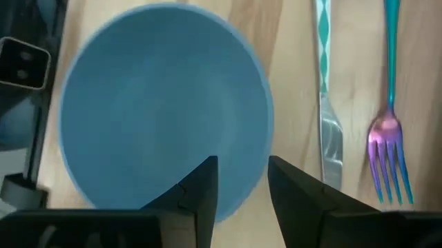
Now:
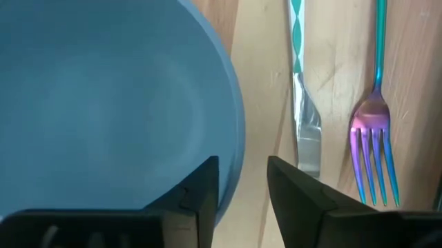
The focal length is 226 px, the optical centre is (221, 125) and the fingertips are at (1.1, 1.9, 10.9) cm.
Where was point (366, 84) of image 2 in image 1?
[381, 104]
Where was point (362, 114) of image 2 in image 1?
[377, 129]
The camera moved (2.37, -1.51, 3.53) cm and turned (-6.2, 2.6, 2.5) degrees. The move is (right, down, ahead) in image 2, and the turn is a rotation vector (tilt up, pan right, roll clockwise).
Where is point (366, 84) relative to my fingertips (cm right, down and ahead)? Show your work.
Same point in image 1: (381, 104)
Lens distortion: small
With the camera's turn undone = (381, 104) rotated by (6.2, -2.6, -2.5) degrees = (367, 73)
Parallax in y = 73 - 84 = -11 px
Pixels from centre = 73 - 125 = -52 px
Depth = (focal length × move down - pixels from centre × move ahead) / parallax = (226 × (-1.51) - (-52) × 3.53) / (-11) = (-341.26 - (-183.56)) / (-11) = -157.7 / (-11) = 14.3 cm
Right of the camera ≈ 9.3 cm
Down from the camera ≈ -2.7 cm
Offset = (right, down, depth) - fingertips = (9.3, -2.7, 14.3) - (1.1, 1.9, 10.9) = (8.2, -4.6, 3.4) cm
Between the fingers? no
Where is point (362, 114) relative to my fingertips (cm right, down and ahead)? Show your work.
Same point in image 1: (377, 129)
Lens distortion: small
With the camera's turn undone = (377, 129) rotated by (6.2, -2.6, -2.5) degrees = (363, 98)
Parallax in y = 98 - 114 = -16 px
Pixels from centre = 98 - 125 = -27 px
Depth = (focal length × move down - pixels from centre × move ahead) / parallax = (226 × (-1.51) - (-27) × 3.53) / (-16) = (-341.26 - (-95.31)) / (-16) = -245.95 / (-16) = 15.4 cm
Right of the camera = (x - centre x) × depth / focal length = (362 - 221) × 15.4 / 226 = 9.6 cm
Down from the camera = (y - centre y) × depth / focal length = (114 - 125) × 15.4 / 226 = -0.7 cm
Offset = (right, down, depth) - fingertips = (9.6, -0.7, 15.4) - (1.1, 1.9, 10.9) = (8.5, -2.6, 4.5) cm
Between the fingers? no
